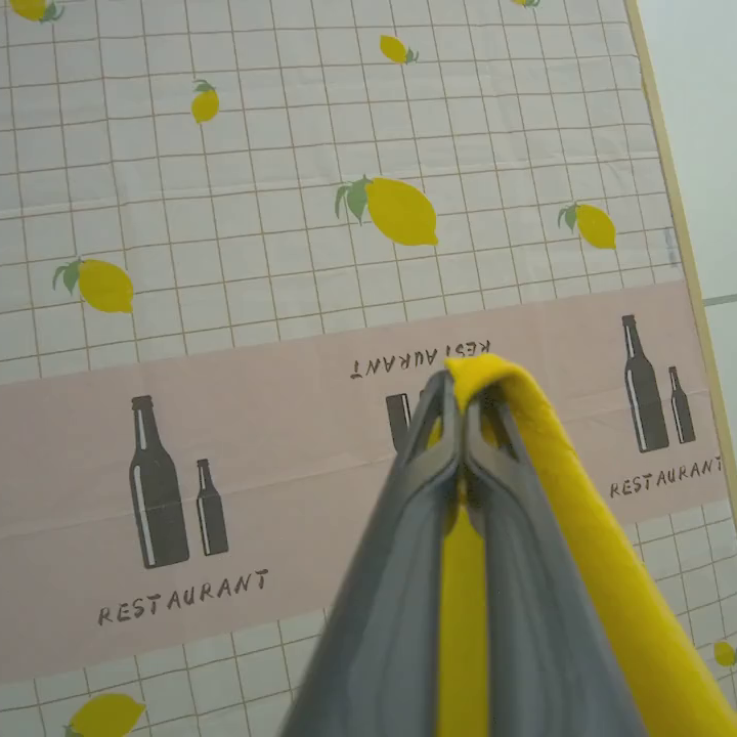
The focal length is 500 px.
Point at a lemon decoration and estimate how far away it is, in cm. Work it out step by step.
Location: (100, 277)
Opposite edges: (63, 266), (131, 300)
Size in the image = √((131 - 63)² + (300 - 266)²) = 76 px
Actual size ≈ 7.7 cm
Depth = focal length × actual size / size in the image = 500 × 7.7 / 76 = 50.7 cm
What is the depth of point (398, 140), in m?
0.61
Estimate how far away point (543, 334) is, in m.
0.64
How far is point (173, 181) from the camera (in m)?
0.55
